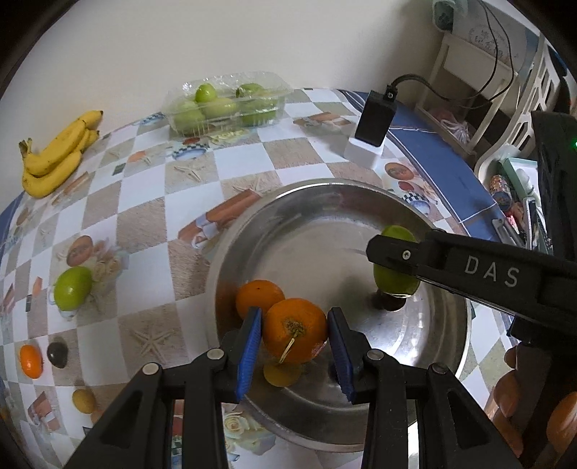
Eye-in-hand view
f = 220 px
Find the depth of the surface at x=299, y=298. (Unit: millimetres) about 121mm
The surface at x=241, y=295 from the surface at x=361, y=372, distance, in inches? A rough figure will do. about 4in
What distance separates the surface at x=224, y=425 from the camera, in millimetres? about 125mm
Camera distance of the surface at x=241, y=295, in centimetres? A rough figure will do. about 15cm
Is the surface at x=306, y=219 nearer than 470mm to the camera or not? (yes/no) yes
